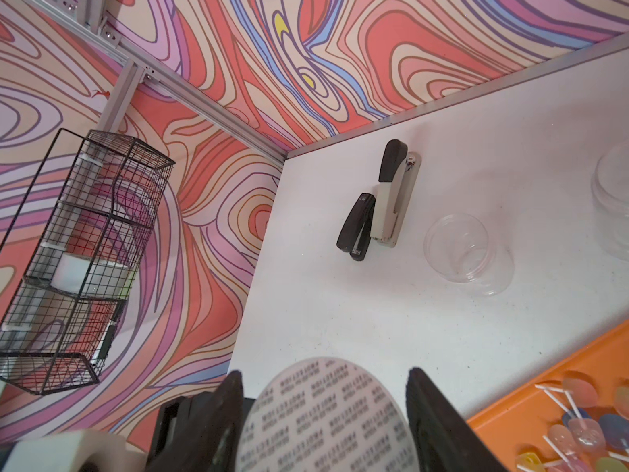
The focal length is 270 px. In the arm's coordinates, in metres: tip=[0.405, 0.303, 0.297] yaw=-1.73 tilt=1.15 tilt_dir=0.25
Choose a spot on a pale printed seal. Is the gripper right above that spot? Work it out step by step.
Pale printed seal: at (322, 415)
Going straight down, the gripper lands at: (328, 384)
Offset right in the picture ≈ 0.009 m (measured parallel to the ground, though from here the point appears left of the landing spot)
Offset up in the picture ≈ -0.009 m
Picture right, in the arm's axes = (cos(yaw), sin(yaw)) = (cos(-1.73), sin(-1.73)) = (-0.159, -0.987)
Picture up, in the arm's axes = (-sin(yaw), cos(yaw)) = (0.987, -0.159)
Move = offset right * picture right + offset up * picture up = 0.009 * (-0.159, -0.987) + (-0.009) * (0.987, -0.159) = (-0.010, -0.007) m
Target = tip + move = (0.405, 0.303) + (-0.010, -0.007) = (0.395, 0.296) m
Length of the move = sqrt((-0.010)^2 + (-0.007)^2) = 0.012 m
Lined up (within 0.02 m)? 0.012 < 0.02, so yes
